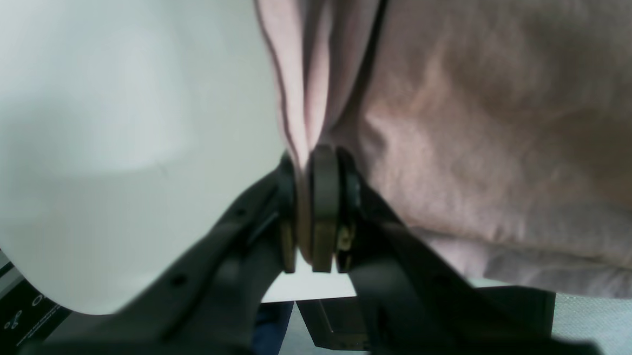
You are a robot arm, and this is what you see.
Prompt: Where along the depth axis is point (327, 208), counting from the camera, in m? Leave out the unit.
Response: 0.087

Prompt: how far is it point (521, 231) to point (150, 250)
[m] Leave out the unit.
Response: 0.216

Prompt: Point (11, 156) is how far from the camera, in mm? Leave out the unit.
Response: 177

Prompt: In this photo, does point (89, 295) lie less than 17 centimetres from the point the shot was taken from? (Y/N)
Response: N

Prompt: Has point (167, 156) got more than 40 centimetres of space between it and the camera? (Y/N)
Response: N

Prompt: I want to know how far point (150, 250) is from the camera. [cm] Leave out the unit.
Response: 19.4

